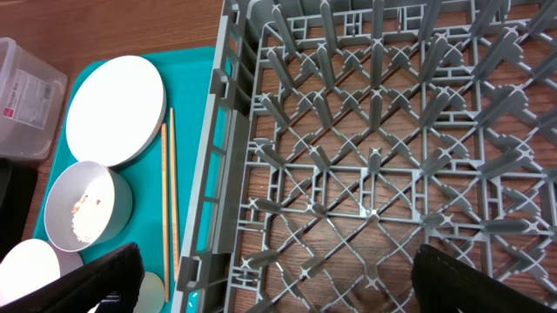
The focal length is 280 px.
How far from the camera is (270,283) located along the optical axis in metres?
0.31

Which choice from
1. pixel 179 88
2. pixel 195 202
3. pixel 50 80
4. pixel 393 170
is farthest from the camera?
pixel 50 80

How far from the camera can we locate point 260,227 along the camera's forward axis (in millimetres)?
329

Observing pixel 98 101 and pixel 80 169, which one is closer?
pixel 80 169

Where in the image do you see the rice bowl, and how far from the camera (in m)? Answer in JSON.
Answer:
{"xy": [87, 209], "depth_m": 0.401}

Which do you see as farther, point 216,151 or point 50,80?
point 50,80

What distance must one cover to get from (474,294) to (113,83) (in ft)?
1.72

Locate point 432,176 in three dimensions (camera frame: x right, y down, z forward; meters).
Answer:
(0.159, 0.022, 0.284)

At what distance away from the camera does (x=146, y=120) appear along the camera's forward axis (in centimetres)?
41.4

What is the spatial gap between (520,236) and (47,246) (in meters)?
0.53

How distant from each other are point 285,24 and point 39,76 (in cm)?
42.8

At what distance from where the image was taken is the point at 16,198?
44.1cm

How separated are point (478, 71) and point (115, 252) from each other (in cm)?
34.6

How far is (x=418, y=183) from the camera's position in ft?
0.97

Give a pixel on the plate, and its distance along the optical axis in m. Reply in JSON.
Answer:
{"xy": [115, 109], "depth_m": 0.445}

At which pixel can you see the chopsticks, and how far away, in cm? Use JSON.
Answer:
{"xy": [174, 191], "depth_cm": 37.6}

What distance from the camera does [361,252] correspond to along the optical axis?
0.29m

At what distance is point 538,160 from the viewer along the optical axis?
0.27 metres

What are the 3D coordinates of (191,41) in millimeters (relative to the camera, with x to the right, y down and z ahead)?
(-136, -185, 455)

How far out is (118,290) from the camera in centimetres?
8.2
